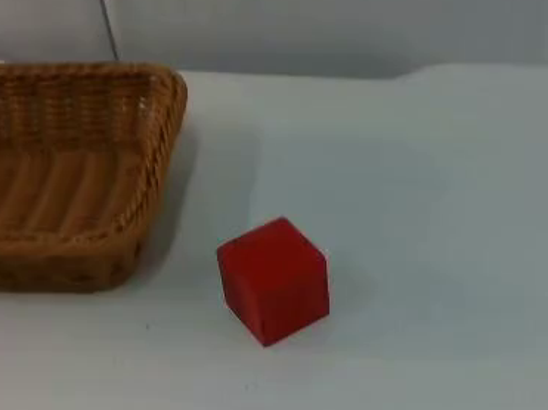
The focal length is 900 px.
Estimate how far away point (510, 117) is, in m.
0.71
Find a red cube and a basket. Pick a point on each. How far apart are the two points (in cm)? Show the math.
Red cube: at (274, 280), depth ≈ 52.0 cm
Basket: at (27, 247), depth ≈ 52.6 cm
Difference across the image ≈ 14.5 cm
Depth difference = 52.6 - 52.0 = 0.6 cm
Distance = √(difference across the image² + depth difference²) = √(14.5² + 0.6²) = 14.5 cm
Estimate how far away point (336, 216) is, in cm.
63.4
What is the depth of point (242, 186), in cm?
66.0
